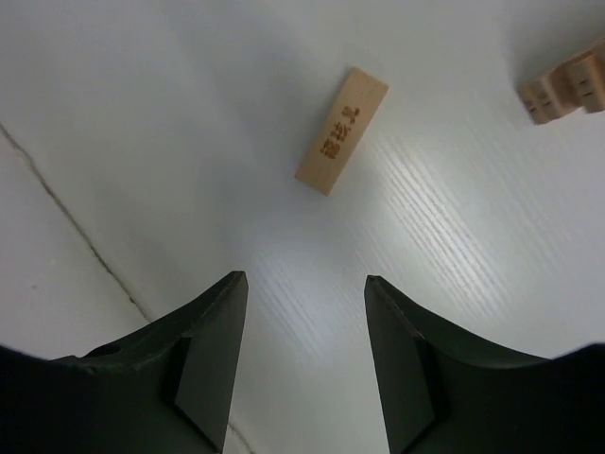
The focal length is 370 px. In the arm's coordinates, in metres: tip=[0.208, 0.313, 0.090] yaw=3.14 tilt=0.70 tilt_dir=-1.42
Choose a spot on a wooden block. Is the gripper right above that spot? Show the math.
Wooden block: pixel (362, 94)
Where the gripper would land: (323, 238)
Offset right in the image ≈ 0.024 m
Offset up in the image ≈ 0.089 m
Image right, in the arm's axes = (cos(yaw), sin(yaw)) = (cos(3.14), sin(3.14)) = (-1.000, 0.002)
Image up, in the arm's axes = (-sin(yaw), cos(yaw)) = (-0.002, -1.000)
Move = offset right × image right + offset up × image up = 0.024 × (-1.000, 0.002) + 0.089 × (-0.002, -1.000) = (-0.024, -0.089) m
New position = tip + move = (0.208, 0.313) + (-0.024, -0.089) = (0.184, 0.224) m
Distance to move = √((-0.024)² + (-0.089)²) = 0.092 m
Lined up (within 0.02 m)? 0.092 ≥ 0.02, so no
